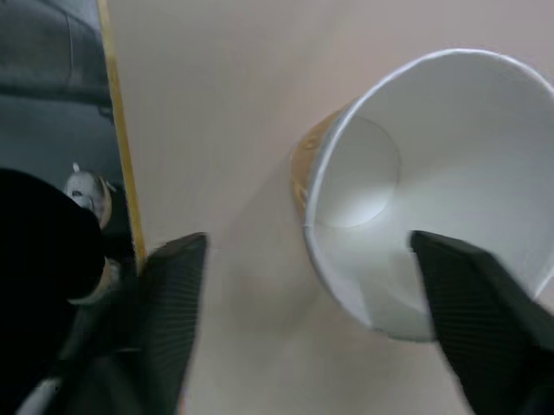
How far are the spot at (439, 169) and the spot at (345, 24) from each other (metres)?
Answer:
Approximately 0.082 m
How far are the spot at (197, 37) and the spot at (192, 17) from each other (metres)?
Answer:
Approximately 0.009 m
How far are the spot at (155, 221) and the spot at (153, 169) from each other (metres)?
Answer:
Approximately 0.025 m
i need the depth for the spot at (153, 169)
In metres, please.
Answer:
Approximately 0.161 m
